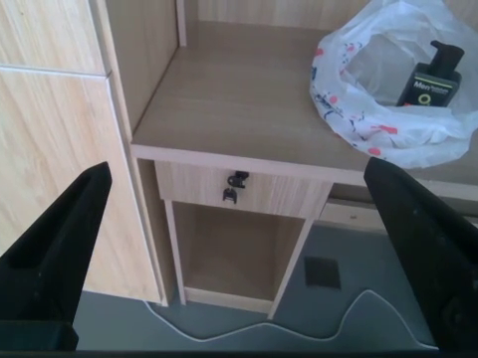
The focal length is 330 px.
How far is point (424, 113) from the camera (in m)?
0.43
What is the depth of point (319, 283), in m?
1.04
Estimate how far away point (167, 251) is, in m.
0.81
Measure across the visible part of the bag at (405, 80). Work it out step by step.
Real span ≈ 25.7 cm
Opposite edges: (341, 28), (472, 135)
Span in the image = sqrt((472 - 341)^2 + (135 - 28)^2) = 169 px
